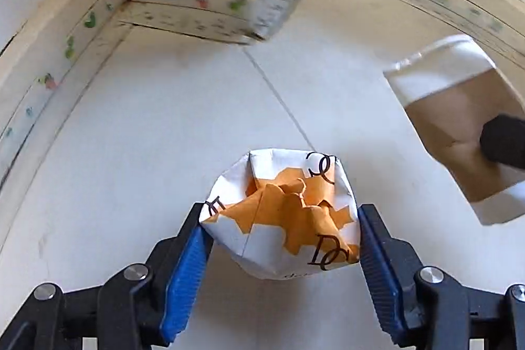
Question: 70 mm: is the paper at pixel 282,209 wider than that?
Answer: No.

Question: What's the depth to the paper at pixel 282,209, in millimeters?
Answer: 101 mm.

